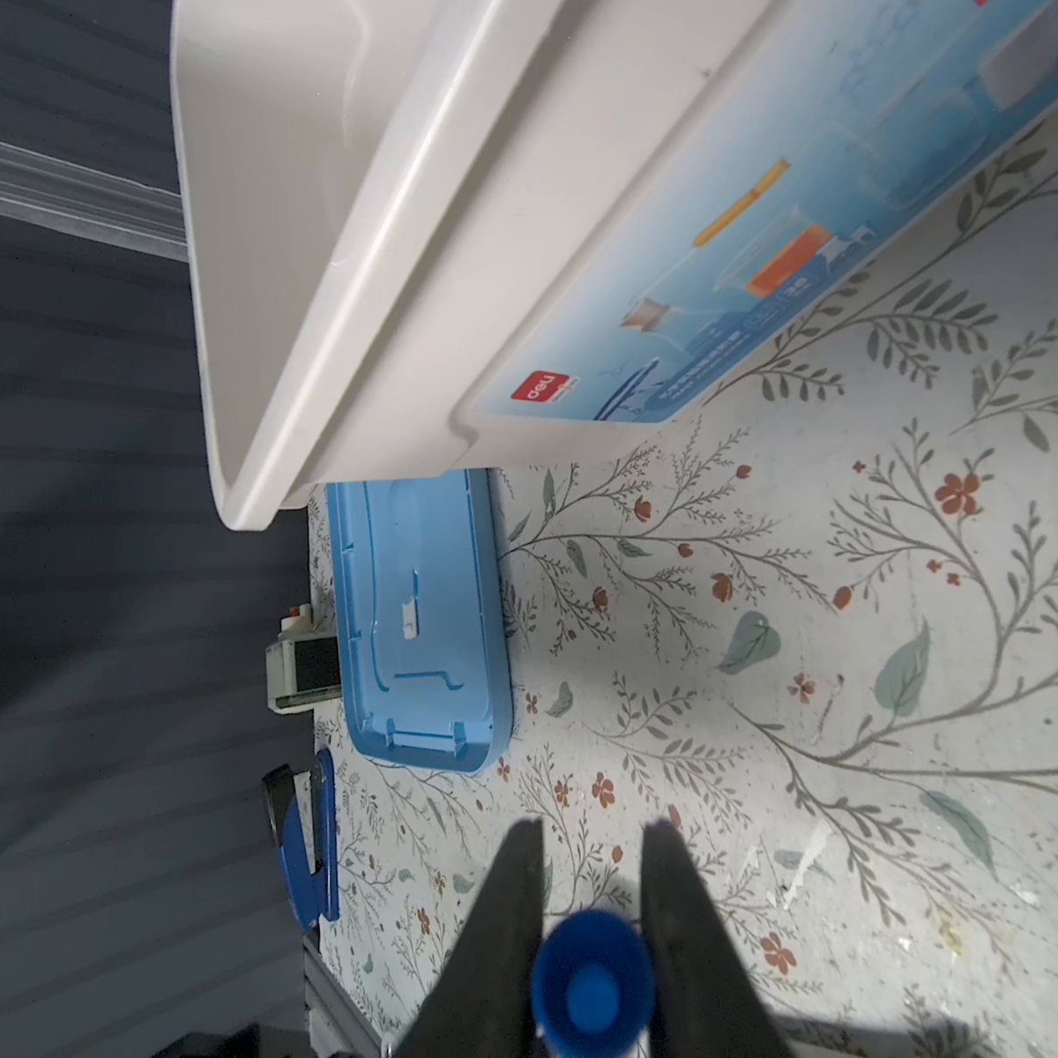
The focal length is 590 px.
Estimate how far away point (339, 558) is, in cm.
54.9
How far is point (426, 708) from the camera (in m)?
0.443
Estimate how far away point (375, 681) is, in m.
0.507
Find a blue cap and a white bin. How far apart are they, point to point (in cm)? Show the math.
Blue cap: pixel (592, 975), depth ~ 6.5 cm
White bin: pixel (516, 207), depth ~ 11.9 cm
Difference across the image ~ 10.6 cm
Depth difference = 11.9 - 6.5 = 5.4 cm
Total distance = sqrt(difference across the image**2 + depth difference**2) = sqrt(10.6**2 + 5.4**2) = 11.9 cm
